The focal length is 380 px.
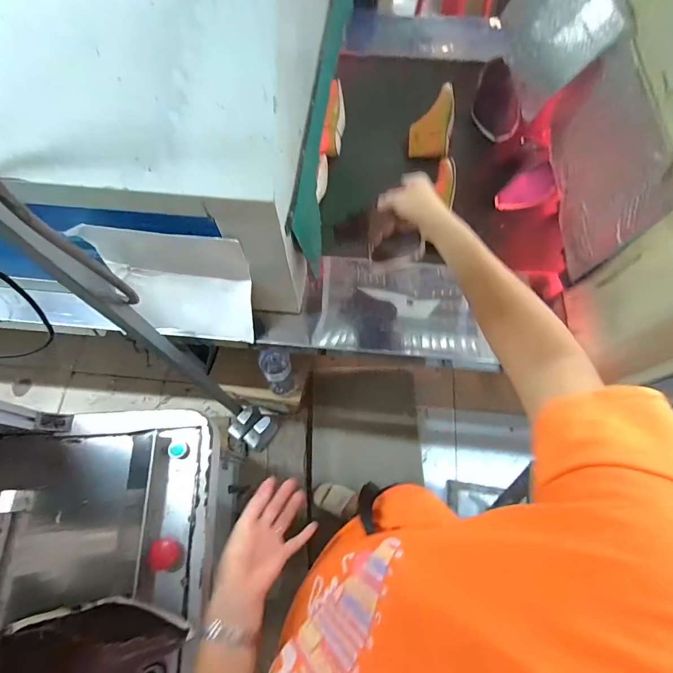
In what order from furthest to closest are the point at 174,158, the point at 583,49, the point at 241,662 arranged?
the point at 583,49 > the point at 174,158 > the point at 241,662

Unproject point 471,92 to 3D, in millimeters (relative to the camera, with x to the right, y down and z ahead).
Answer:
(391, -704, 1092)

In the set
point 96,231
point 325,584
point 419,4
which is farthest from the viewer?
point 419,4

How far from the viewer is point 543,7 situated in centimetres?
92.6

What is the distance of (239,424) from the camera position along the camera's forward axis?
1.312 m

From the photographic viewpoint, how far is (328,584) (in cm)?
41.5

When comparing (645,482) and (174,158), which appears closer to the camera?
(645,482)

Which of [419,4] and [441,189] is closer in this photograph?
[441,189]

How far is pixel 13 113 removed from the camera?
1.568ft

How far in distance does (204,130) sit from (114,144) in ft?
0.411

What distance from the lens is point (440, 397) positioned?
149.6cm

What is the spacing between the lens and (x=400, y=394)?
4.836 feet

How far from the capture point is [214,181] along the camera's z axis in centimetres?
52.1

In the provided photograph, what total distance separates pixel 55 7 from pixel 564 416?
0.691 m

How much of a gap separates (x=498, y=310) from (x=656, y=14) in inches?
25.84

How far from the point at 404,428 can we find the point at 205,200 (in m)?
1.156

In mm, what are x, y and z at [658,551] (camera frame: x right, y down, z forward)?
(151, 101, 177)

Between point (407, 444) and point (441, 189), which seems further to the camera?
point (407, 444)

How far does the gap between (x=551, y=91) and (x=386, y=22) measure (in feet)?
3.097

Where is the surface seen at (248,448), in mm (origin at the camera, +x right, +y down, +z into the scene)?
(-312, 396, 1334)

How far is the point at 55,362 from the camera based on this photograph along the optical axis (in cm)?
149.1

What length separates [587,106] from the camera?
0.784m

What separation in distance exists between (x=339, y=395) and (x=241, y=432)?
0.390 metres
